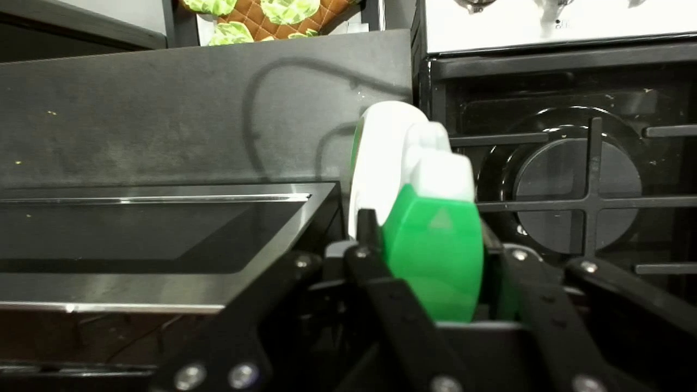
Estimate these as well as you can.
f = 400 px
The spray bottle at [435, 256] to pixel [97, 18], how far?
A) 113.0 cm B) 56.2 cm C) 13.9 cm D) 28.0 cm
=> A
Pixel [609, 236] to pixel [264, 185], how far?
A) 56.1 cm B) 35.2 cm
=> B
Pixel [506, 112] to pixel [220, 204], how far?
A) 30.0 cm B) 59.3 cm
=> A
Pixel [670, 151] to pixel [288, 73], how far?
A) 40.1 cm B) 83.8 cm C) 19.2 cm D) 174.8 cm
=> A
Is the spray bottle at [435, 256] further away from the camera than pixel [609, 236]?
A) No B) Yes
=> A
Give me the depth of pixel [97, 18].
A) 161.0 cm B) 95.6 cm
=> B
